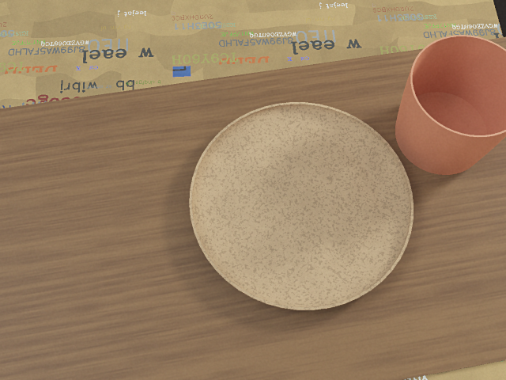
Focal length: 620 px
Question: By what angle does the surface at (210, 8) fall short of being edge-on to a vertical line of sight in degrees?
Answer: 90 degrees

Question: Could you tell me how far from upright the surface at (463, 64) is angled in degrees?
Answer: 5 degrees

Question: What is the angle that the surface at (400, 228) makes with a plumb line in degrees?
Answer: 63 degrees

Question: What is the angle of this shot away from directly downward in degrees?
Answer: 24 degrees

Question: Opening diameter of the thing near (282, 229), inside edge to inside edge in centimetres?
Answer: 18.1 cm

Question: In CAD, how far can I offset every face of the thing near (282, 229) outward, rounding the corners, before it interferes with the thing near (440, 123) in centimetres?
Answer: 1.1 cm

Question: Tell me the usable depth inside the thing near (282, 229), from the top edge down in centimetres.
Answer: 1.2 cm

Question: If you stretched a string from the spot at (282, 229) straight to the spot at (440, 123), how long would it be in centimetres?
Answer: 17.4 cm

